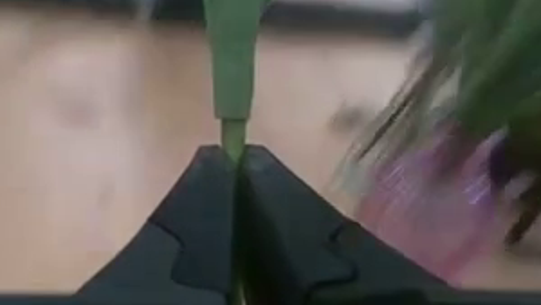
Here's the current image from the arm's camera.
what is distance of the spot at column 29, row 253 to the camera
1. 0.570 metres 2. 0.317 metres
2
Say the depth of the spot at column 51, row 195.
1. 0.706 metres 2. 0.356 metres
2
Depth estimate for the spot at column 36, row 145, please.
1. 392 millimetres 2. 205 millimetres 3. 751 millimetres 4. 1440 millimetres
1
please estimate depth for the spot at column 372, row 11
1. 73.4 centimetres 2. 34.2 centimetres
1
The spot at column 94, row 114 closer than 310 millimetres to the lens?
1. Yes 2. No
2
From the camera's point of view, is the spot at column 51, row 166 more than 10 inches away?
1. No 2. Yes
2
